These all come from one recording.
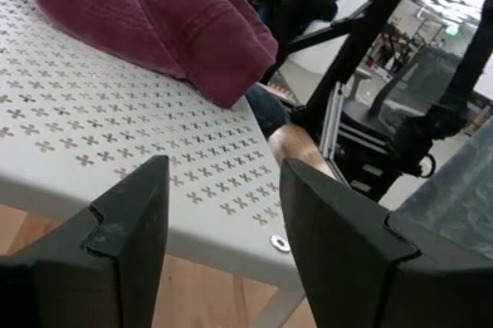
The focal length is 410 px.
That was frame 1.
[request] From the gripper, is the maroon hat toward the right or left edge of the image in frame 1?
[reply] Left
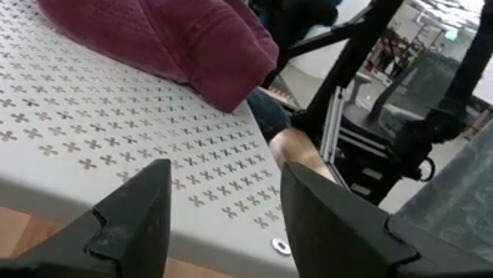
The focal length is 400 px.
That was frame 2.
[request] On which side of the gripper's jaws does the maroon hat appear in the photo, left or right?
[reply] Left
